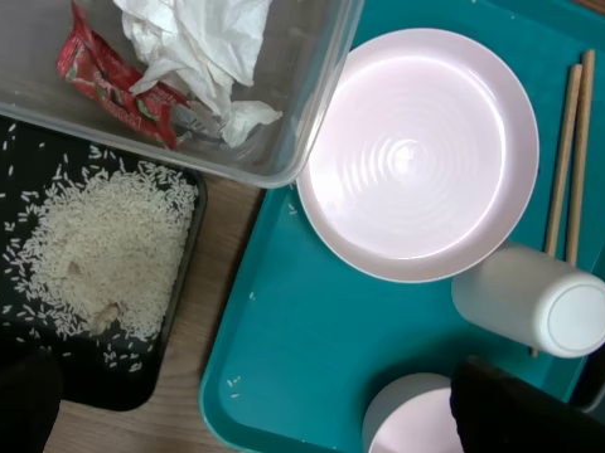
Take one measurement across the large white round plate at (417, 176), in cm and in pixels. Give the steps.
Actual size: about 19.0 cm
Opposite edges: (378, 278), (473, 41)
Size in the image = sqrt((473 - 378)^2 + (278 - 41)^2) = 255 px
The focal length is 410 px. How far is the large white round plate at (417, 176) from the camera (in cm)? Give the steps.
Distance from the camera = focal length * actual size / size in the image = 410 * 19.0 / 255 = 30.5 cm
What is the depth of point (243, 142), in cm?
28.5
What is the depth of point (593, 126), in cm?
33.1
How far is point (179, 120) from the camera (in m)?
0.25
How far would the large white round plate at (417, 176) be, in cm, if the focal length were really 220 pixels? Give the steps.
Distance from the camera = focal length * actual size / size in the image = 220 * 19.0 / 255 = 16.4 cm
